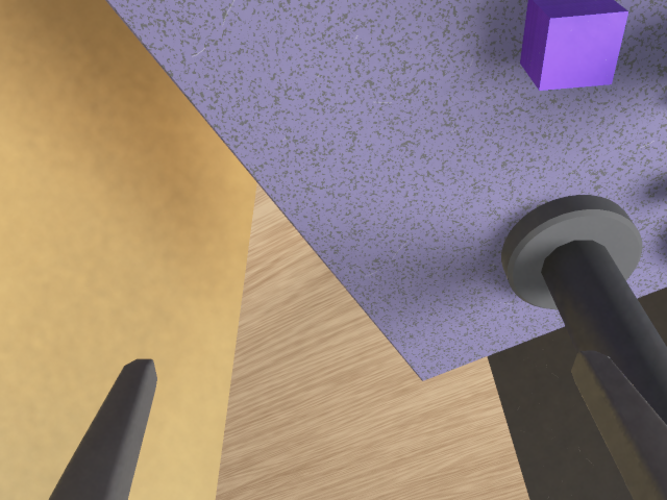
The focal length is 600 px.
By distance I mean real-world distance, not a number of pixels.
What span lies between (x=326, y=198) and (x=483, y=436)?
1.895m

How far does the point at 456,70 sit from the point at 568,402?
598mm

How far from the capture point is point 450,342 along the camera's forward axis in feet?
1.609

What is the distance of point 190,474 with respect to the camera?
559 millimetres

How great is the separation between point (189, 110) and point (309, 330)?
0.953 metres

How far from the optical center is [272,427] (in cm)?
202.6

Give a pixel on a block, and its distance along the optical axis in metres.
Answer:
(572, 42), 0.300 metres

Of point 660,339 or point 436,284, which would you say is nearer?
point 660,339

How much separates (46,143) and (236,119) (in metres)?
0.318

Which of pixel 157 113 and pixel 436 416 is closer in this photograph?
pixel 157 113

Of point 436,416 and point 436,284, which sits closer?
point 436,284

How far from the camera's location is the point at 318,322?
5.616ft

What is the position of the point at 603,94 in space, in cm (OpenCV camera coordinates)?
(15.9, -9.2, 35.8)

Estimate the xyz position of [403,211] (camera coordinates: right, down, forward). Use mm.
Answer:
(48, -26, 407)

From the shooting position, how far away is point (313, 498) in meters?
2.324

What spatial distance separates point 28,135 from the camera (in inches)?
22.22

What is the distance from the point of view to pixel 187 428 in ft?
1.913

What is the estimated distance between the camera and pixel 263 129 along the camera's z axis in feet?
1.198
